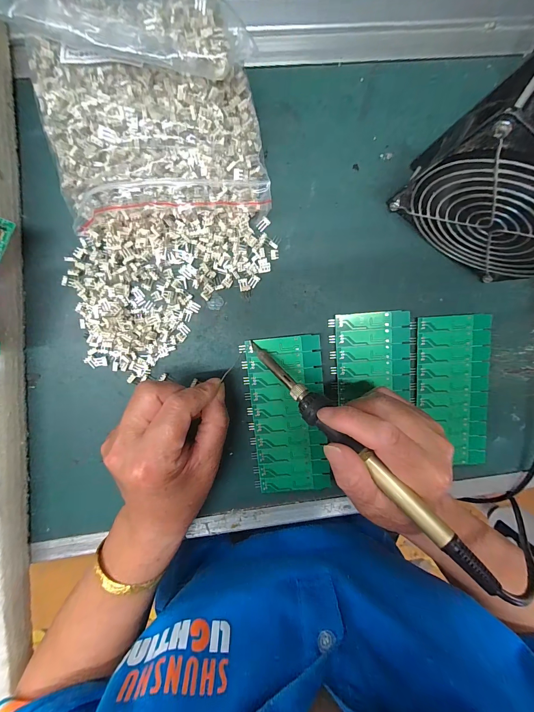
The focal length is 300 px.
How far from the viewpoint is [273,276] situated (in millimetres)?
253

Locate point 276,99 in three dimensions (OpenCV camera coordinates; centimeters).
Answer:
(0.7, -20.0, 23.6)

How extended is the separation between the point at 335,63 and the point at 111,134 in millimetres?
180

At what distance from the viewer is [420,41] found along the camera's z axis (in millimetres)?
238

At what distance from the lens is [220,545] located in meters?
0.34

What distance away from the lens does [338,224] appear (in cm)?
25.2

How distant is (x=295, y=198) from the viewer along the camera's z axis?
0.25m

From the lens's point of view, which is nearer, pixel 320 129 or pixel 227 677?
pixel 227 677

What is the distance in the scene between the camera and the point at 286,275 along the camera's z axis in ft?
0.84

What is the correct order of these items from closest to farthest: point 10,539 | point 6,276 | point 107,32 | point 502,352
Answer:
point 107,32, point 6,276, point 10,539, point 502,352

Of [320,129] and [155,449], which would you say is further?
[320,129]

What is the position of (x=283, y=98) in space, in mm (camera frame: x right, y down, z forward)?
(13, -202, 237)

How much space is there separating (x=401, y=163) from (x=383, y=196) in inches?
1.24

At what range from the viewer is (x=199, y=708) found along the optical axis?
0.17 meters

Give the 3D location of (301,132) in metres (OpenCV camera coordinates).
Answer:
(0.028, -0.178, 0.241)

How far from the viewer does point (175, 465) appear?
18.5cm

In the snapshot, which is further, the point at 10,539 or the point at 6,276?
the point at 10,539

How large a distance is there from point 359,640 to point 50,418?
0.29 metres

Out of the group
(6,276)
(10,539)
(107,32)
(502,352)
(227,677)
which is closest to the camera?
(107,32)

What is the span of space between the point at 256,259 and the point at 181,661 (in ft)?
0.93

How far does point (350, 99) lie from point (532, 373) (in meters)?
0.29

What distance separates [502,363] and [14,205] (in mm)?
429

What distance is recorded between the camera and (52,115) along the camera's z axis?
0.661 feet
